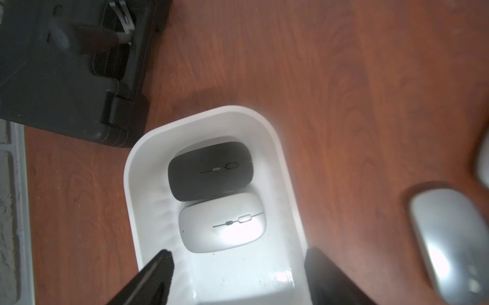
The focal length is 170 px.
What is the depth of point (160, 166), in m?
0.216
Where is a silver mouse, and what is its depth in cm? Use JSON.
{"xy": [219, 224], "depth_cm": 19.8}
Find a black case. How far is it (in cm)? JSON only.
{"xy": [62, 93], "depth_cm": 19.7}
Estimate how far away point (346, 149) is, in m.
0.209
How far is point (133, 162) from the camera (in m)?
0.178
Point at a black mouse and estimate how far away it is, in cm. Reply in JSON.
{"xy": [209, 172], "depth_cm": 20.5}
